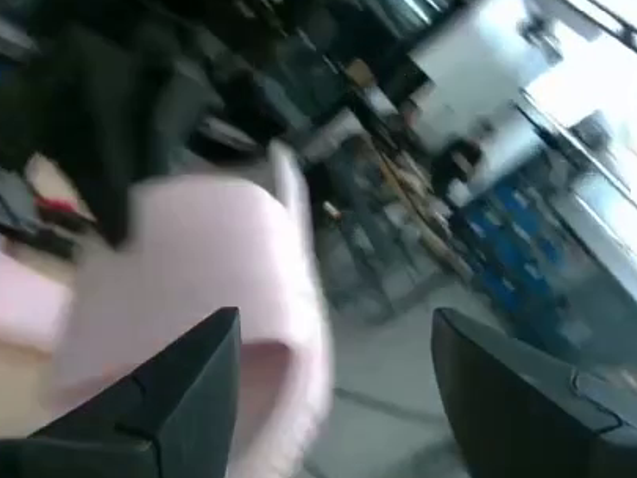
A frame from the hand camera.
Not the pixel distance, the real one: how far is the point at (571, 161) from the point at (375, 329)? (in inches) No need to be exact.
About 95 in, straight-line.
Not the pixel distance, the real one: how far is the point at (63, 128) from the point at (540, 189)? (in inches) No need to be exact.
About 195 in, straight-line.
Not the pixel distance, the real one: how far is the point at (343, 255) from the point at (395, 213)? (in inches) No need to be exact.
About 19 in, straight-line.
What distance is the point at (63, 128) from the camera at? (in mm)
Depth: 199 mm.
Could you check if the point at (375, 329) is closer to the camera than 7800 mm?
Yes.
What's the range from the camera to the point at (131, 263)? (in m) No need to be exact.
Maybe 0.19 m.
